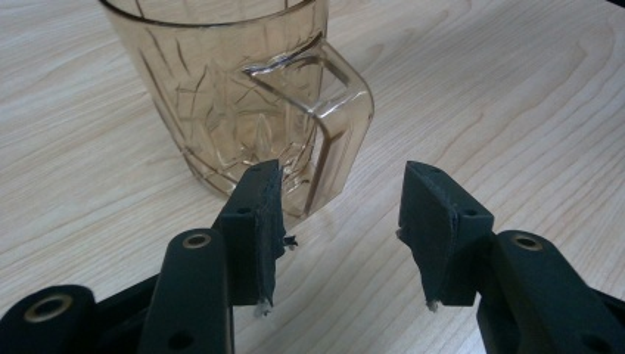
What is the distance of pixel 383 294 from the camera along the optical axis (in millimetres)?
146

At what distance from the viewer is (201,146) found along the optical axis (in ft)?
0.459

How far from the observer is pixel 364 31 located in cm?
26.2

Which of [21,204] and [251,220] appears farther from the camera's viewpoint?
[21,204]

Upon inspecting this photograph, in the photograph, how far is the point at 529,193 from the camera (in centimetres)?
17.8

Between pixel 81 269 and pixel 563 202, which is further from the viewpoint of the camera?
pixel 563 202

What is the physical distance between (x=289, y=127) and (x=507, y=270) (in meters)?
0.099

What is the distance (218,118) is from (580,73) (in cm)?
26.9

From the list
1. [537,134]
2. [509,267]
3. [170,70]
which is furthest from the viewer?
[537,134]

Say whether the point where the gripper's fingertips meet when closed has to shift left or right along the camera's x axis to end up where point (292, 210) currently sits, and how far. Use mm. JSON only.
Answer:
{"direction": "left", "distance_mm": 20}

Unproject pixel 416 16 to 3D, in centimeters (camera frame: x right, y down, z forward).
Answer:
(9.0, -13.9, 27.6)

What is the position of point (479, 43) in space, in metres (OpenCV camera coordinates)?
(0.135, -0.108, 0.257)

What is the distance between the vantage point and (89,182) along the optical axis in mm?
175

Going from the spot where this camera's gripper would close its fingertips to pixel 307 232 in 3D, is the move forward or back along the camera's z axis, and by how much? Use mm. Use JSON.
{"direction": "forward", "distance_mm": 49}

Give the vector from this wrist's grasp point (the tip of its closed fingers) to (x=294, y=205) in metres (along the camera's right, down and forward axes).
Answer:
(-0.019, 0.007, 0.054)

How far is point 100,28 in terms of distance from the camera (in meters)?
0.255

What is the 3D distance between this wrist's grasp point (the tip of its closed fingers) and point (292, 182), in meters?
0.061

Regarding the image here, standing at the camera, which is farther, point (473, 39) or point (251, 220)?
point (473, 39)

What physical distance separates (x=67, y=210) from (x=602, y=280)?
0.268 m

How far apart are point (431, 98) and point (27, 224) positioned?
24.6 centimetres

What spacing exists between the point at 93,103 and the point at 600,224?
30.8cm

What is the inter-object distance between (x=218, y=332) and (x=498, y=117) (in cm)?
22.1

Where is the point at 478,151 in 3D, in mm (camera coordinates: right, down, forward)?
(101, -16, 194)

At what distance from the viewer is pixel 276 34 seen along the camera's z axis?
93 mm

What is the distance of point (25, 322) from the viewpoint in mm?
52

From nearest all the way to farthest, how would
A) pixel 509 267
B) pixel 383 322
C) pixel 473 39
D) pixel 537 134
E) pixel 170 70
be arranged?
pixel 509 267, pixel 170 70, pixel 383 322, pixel 537 134, pixel 473 39

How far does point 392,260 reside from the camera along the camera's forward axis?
155mm
